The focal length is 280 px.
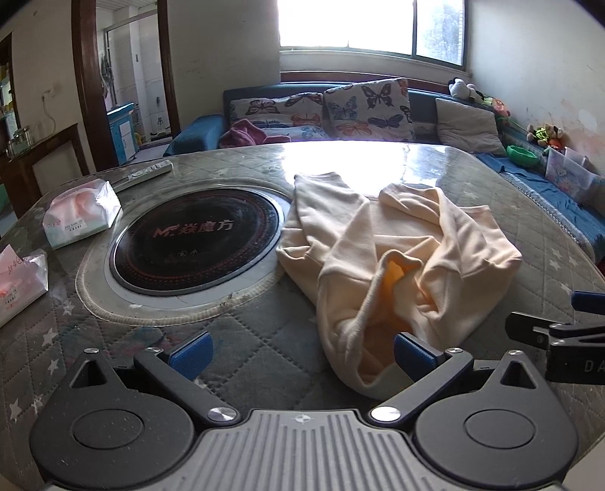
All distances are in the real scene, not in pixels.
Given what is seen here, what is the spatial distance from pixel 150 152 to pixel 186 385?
12.558 feet

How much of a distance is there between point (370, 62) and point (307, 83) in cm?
93.4

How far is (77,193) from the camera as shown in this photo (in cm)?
31.8

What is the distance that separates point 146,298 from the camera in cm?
25.8

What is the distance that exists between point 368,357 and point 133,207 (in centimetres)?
44.2

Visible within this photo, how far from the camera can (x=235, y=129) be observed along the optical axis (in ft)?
4.868

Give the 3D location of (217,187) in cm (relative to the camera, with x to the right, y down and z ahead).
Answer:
(-14.7, -13.3, 44.8)

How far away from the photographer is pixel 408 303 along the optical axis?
193 millimetres

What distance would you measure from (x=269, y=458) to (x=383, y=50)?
122.92 inches

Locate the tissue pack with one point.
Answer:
[19, 286]

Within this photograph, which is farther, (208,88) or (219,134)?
(208,88)

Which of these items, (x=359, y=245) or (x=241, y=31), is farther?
(x=241, y=31)

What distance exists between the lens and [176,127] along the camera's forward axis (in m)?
1.826

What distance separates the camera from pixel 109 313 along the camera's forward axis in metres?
0.239

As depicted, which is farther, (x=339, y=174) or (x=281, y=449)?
(x=339, y=174)

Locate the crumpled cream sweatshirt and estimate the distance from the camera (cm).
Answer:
(400,257), 19.1 cm

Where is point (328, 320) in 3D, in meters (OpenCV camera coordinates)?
(0.018, 0.040, 0.202)

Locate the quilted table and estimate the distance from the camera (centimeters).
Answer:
[246,340], 21.8 centimeters

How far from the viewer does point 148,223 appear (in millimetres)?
373

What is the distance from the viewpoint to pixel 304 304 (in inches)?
9.66
